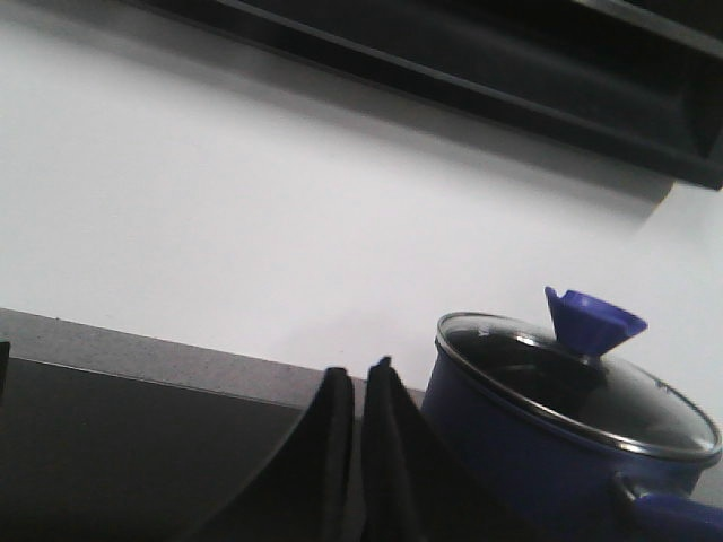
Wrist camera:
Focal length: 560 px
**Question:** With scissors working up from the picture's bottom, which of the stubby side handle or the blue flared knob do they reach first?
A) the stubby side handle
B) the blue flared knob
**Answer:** A

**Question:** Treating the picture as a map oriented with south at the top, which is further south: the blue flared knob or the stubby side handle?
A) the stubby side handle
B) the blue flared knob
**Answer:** B

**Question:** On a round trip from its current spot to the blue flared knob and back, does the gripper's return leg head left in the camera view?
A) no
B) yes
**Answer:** B

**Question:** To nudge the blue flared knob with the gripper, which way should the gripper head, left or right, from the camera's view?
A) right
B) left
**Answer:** A

